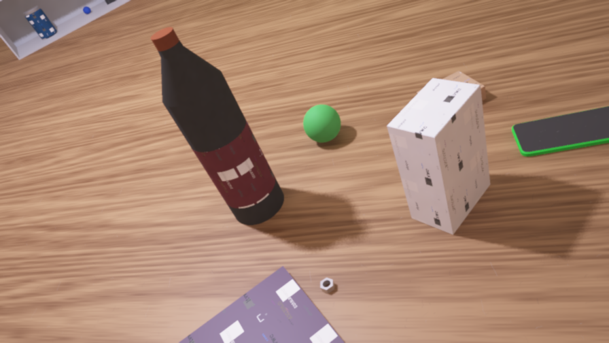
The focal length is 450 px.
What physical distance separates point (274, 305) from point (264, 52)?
2.604 feet

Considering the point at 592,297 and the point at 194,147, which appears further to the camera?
the point at 194,147

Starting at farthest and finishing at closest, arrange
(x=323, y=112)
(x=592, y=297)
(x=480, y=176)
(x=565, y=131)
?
(x=323, y=112), (x=565, y=131), (x=480, y=176), (x=592, y=297)

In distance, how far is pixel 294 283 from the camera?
0.586m

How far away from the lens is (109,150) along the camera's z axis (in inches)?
42.20

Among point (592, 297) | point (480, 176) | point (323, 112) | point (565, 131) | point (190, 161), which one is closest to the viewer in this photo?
point (592, 297)

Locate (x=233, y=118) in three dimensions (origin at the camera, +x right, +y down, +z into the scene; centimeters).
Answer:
(-9.6, -7.1, 60.9)

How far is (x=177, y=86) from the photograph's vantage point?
22.20 inches

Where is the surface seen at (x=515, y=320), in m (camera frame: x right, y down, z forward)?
(0.220, 0.156, 0.471)

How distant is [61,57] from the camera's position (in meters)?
1.826

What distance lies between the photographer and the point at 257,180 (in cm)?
66.8

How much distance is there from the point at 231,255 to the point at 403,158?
303 millimetres

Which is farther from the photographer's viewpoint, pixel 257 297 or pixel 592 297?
pixel 257 297

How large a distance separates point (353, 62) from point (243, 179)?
1.530 feet

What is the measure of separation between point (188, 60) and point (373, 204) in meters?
0.323

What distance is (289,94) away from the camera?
981 millimetres

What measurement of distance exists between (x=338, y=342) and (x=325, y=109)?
400mm

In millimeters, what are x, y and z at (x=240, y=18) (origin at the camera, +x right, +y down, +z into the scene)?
(-208, -496, 1459)

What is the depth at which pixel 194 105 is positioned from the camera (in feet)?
1.868

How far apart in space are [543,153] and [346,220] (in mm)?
286

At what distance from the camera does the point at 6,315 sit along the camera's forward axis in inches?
29.50

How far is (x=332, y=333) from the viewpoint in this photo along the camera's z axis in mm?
516

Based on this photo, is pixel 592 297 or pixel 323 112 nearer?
pixel 592 297
